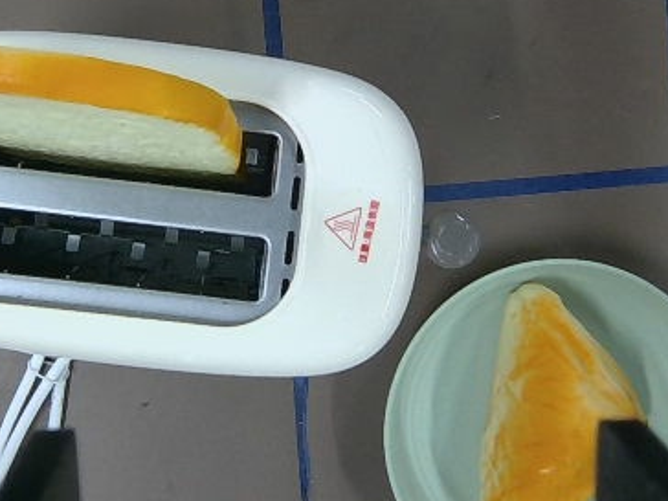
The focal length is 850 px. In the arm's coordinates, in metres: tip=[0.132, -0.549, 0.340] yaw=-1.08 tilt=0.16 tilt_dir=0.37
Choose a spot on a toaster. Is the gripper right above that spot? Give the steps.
Toaster: pixel (274, 267)
Spot straight below the gripper: (292, 302)
Gap right in the image ≈ -0.006 m
Gap up in the image ≈ 0.014 m
Image right, in the arm's axes = (cos(yaw), sin(yaw)) = (cos(-1.08), sin(-1.08)) = (0.471, -0.882)
Image up, in the arm's axes = (-sin(yaw), cos(yaw)) = (0.882, 0.471)
Move = gap right * image right + gap up * image up = -0.006 * (0.471, -0.882) + 0.014 * (0.882, 0.471) = (0.010, 0.012) m
Goal = tip + move = (0.132, -0.549) + (0.010, 0.012) = (0.142, -0.537) m
Length of the move = sqrt(0.010^2 + 0.012^2) = 0.016 m
Lined up (within 0.02 m)? 0.016 < 0.02, so yes
